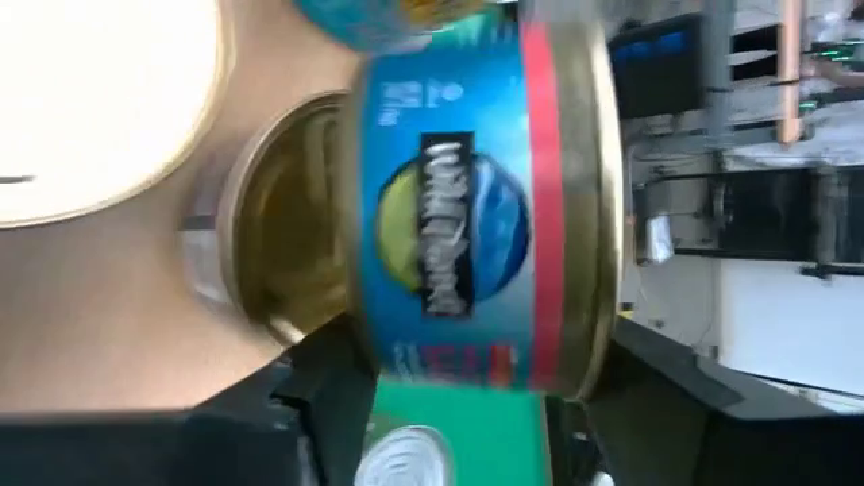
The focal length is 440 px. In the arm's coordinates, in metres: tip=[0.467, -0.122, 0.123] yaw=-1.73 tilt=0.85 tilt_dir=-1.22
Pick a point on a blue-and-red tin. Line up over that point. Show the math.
Blue-and-red tin: at (471, 203)
Going straight down, the gripper lands at: (309, 295)
Offset right in the image ≈ -0.029 m (measured in the arm's xy plane; from this camera angle, the point appears right of the landing spot)
Offset up in the image ≈ 0.025 m
Image right, in the arm's axes = (cos(yaw), sin(yaw)) = (cos(-1.73), sin(-1.73)) = (-0.159, -0.987)
Image up, in the arm's axes = (-sin(yaw), cos(yaw)) = (0.987, -0.159)
Move = offset right × image right + offset up × image up = -0.029 × (-0.159, -0.987) + 0.025 × (0.987, -0.159) = (0.029, 0.025) m
New position = tip + move = (0.467, -0.122) + (0.029, 0.025) = (0.496, -0.097) m
Length of the move = √(0.029² + 0.025²) = 0.038 m
Lined up before the move (within 0.02 m)? 0.038 ≥ 0.02, so no
